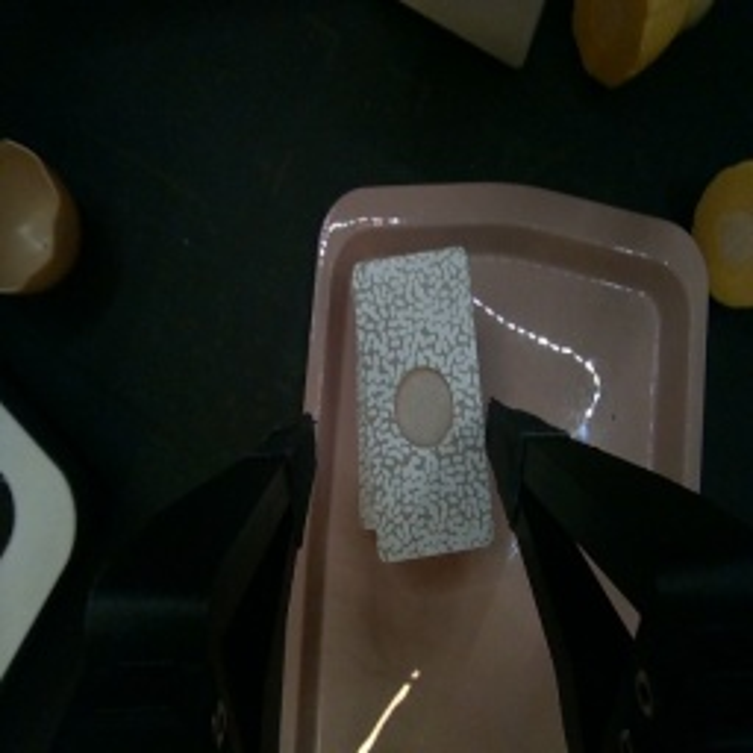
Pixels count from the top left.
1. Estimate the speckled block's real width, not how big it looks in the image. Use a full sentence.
The real width of the speckled block is roughly 41 mm.
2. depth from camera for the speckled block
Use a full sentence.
The distance from the camera to the speckled block is 157 mm.
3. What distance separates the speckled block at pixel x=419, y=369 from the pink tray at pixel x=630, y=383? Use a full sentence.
The Euclidean distance from the speckled block to the pink tray measures 98 mm.
